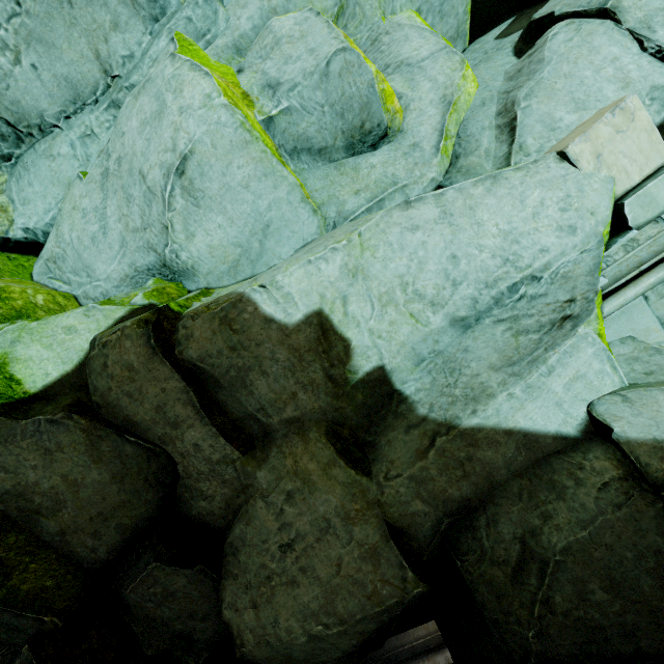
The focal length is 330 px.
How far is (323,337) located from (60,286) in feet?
12.2

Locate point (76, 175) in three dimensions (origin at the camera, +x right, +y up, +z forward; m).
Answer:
(-3.05, 1.86, 3.96)

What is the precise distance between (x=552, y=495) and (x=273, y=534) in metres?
1.80

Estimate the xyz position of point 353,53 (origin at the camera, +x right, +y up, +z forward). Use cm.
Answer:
(19, 255, 303)

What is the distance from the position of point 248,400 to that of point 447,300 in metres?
1.60

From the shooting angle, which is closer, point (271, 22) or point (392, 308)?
point (392, 308)

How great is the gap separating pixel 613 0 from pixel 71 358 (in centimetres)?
532

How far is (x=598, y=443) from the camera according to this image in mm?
1873

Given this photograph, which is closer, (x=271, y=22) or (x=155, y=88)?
(x=155, y=88)

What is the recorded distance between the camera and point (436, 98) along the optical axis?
3.49 metres

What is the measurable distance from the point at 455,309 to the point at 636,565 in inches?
62.9

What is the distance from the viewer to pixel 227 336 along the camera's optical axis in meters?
2.36

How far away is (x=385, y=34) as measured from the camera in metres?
4.00

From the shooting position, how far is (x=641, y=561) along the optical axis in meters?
1.59

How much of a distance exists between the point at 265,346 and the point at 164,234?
5.58ft

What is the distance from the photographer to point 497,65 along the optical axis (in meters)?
3.65

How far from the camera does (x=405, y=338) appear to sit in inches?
94.8

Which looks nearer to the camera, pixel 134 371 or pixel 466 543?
pixel 466 543

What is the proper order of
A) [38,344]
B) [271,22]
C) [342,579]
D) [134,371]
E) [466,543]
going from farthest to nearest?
[271,22] > [38,344] > [134,371] > [342,579] > [466,543]

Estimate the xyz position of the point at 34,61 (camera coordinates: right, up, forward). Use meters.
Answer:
(-3.37, 3.06, 3.76)

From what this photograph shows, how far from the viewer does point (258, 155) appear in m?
2.98

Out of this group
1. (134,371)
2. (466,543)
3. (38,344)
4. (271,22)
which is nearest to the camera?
(466,543)

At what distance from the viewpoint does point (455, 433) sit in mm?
2096
